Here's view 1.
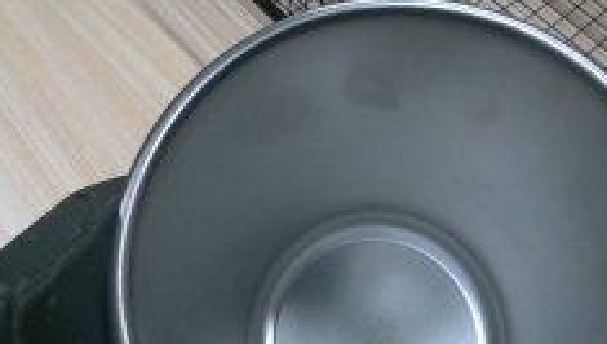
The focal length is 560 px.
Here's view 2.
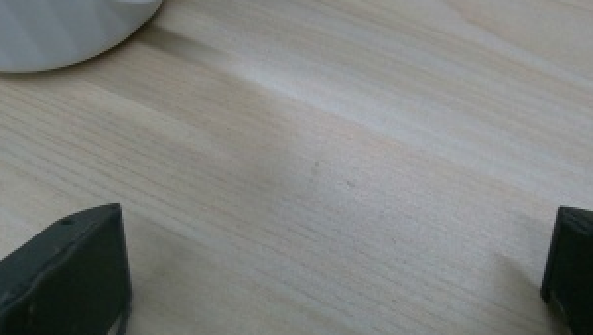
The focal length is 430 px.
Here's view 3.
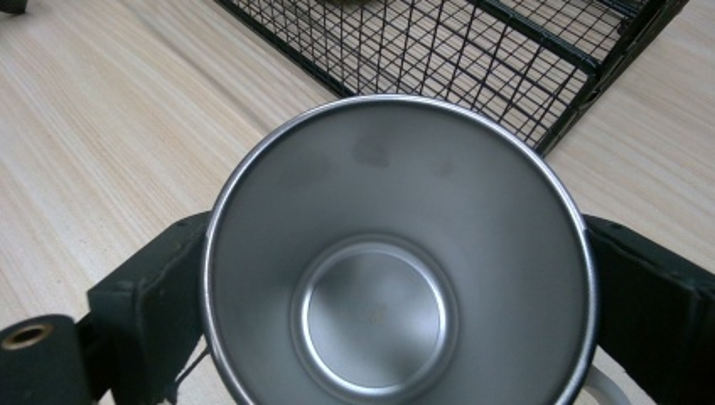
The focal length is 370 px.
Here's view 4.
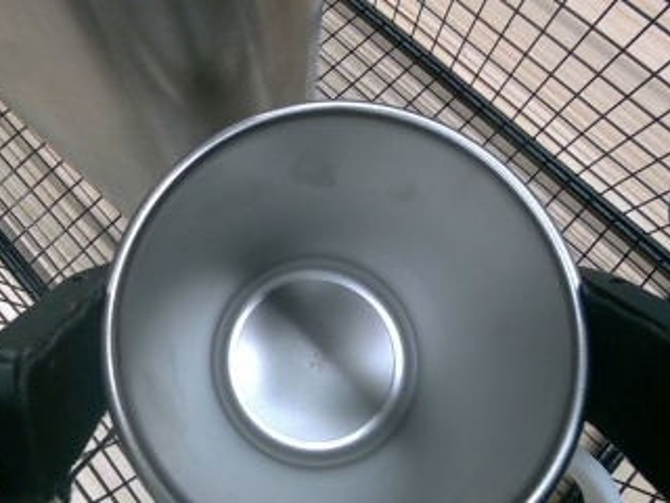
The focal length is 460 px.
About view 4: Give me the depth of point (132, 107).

8.6 cm

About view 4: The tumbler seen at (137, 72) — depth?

7.7 cm

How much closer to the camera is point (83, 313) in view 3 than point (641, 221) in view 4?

4.2 cm

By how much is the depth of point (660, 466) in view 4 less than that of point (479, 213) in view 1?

3.5 cm

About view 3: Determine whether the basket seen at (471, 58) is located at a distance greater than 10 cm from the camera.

Yes

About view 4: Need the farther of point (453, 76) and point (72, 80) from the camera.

Point (453, 76)

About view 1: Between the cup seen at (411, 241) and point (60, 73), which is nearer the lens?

The cup seen at (411, 241)

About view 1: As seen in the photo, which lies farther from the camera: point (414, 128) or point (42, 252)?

Point (414, 128)

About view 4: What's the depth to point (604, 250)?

21.0 cm

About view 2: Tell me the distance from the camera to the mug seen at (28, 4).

10.8 cm

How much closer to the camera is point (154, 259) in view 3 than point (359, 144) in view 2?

5.2 cm

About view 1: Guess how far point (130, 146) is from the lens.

28.6 cm

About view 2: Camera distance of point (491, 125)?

12.1 cm

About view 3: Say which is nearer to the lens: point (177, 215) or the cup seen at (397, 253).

The cup seen at (397, 253)

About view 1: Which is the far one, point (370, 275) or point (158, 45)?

Point (158, 45)

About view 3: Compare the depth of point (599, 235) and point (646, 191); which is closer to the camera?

Point (599, 235)

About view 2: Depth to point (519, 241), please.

10.4 cm

